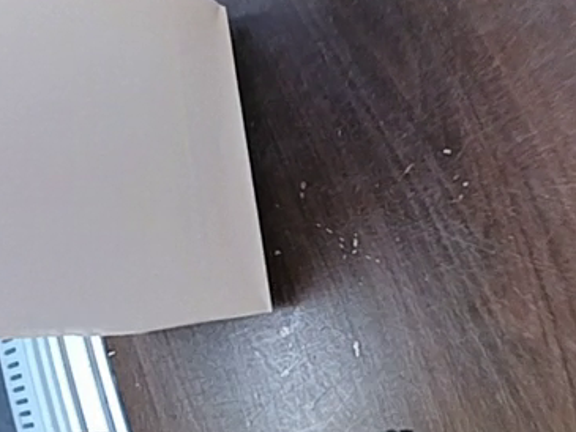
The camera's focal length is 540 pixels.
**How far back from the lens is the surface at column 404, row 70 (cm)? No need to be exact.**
Its depth is about 31 cm.

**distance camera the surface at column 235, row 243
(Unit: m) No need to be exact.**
Its depth is about 0.31 m.

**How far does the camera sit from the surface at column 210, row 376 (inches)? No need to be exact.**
Roughly 13 in from the viewpoint.

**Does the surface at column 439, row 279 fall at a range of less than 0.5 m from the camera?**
yes

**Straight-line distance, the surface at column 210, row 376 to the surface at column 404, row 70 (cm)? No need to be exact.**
I'd say 23 cm.

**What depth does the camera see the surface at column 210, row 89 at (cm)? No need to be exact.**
Roughly 30 cm from the viewpoint.

